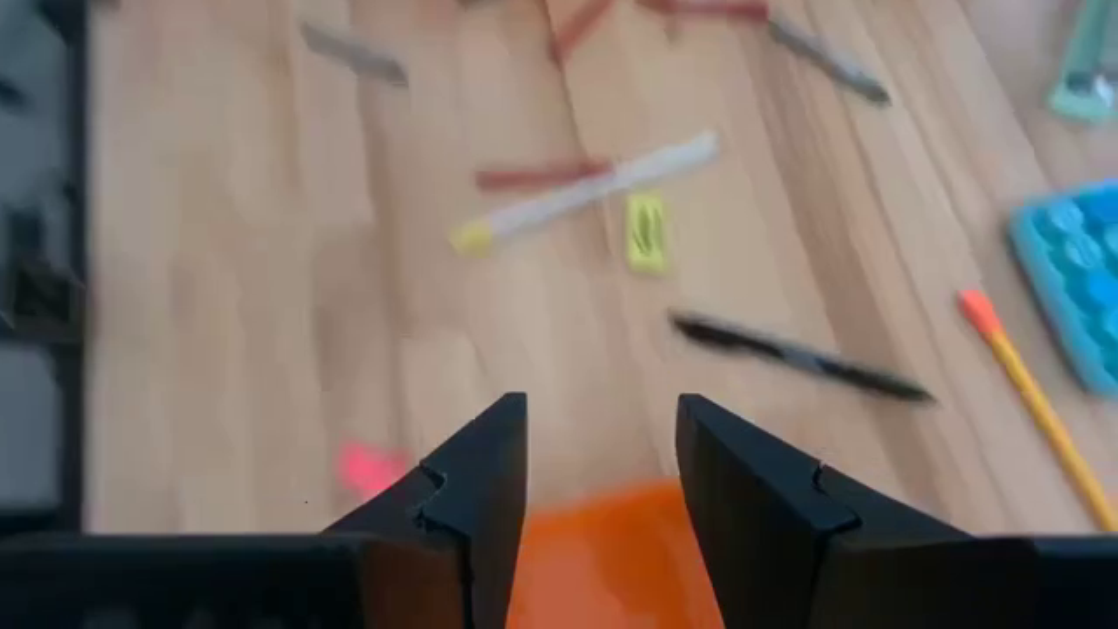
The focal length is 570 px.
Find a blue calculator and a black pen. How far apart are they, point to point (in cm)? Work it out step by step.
Blue calculator: pixel (1066, 226), depth: about 29.0 cm
Black pen: pixel (711, 332), depth: about 31.6 cm
Difference in the image plane: about 18.6 cm
Depth difference = 31.6 - 29.0 = 2.6 cm
Straight-line distance = sqrt(difference in the image plane^2 + depth difference^2) = sqrt(18.6^2 + 2.6^2) = 18.8 cm
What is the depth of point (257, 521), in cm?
32.1
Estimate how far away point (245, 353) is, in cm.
34.6
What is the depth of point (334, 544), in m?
0.035
